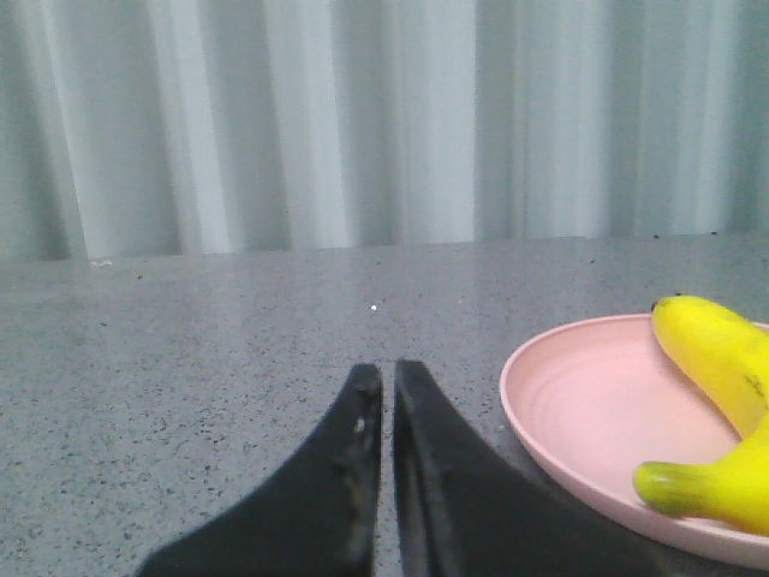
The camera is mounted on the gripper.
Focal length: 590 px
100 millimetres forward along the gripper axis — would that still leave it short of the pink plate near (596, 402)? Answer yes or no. yes
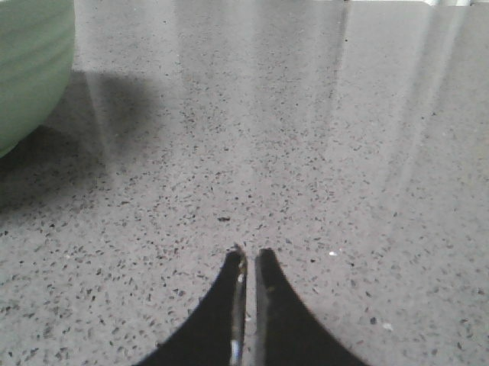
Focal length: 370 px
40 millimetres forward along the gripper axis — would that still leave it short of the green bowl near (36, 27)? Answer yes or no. yes
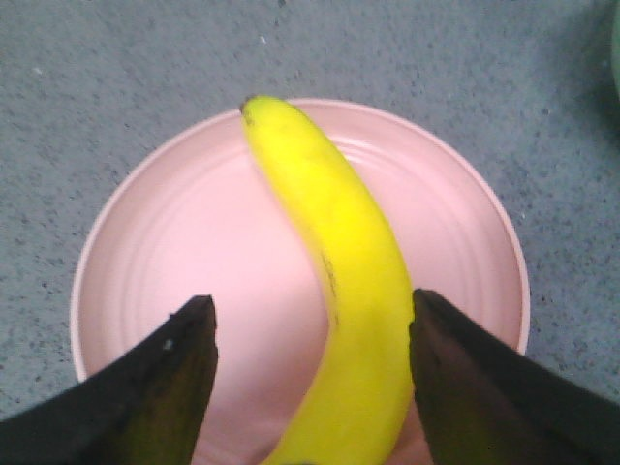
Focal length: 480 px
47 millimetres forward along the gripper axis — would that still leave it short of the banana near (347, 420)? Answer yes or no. no
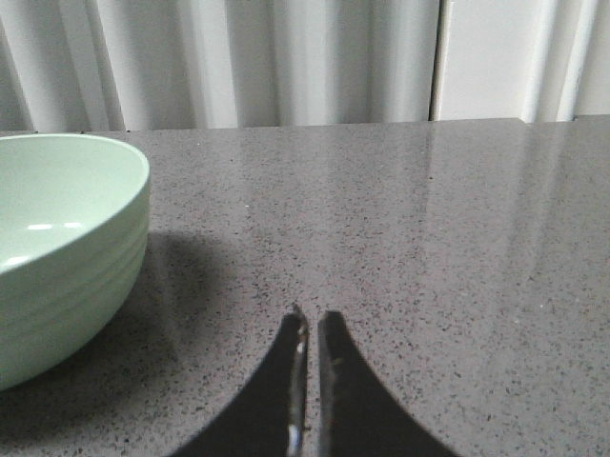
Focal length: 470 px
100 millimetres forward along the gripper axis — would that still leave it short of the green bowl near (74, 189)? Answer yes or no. yes
